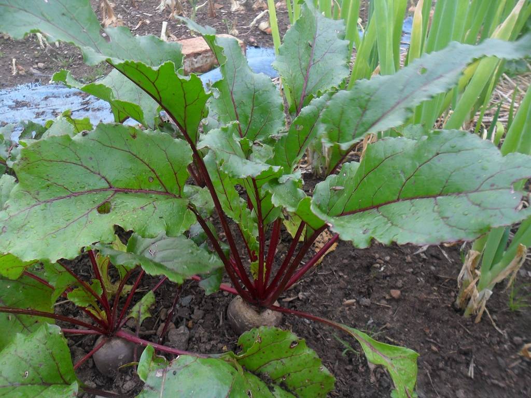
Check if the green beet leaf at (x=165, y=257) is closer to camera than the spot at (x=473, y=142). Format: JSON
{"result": false}
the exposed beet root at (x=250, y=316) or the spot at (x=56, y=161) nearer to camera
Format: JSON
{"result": "spot at (x=56, y=161)"}
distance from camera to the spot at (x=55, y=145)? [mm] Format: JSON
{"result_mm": 445}
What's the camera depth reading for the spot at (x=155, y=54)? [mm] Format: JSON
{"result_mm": 542}
